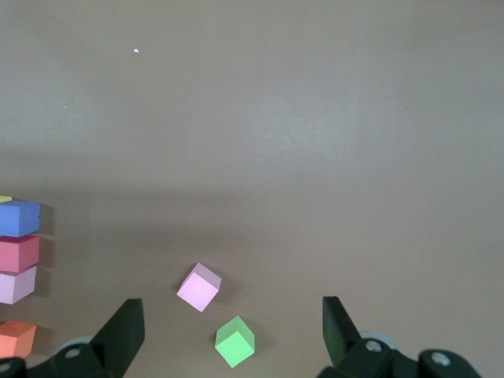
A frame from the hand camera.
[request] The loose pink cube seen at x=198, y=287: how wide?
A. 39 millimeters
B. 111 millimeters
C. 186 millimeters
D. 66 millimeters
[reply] D
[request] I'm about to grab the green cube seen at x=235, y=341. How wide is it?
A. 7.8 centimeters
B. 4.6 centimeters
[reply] A
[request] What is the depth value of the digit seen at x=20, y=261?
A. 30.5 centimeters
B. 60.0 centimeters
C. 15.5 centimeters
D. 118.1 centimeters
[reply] B
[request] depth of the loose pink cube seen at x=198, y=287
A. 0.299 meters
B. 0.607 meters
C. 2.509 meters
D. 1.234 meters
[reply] B
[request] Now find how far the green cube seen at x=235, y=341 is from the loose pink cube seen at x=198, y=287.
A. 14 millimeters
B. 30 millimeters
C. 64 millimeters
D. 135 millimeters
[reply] D
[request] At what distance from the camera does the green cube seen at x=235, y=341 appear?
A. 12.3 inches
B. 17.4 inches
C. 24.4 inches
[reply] C
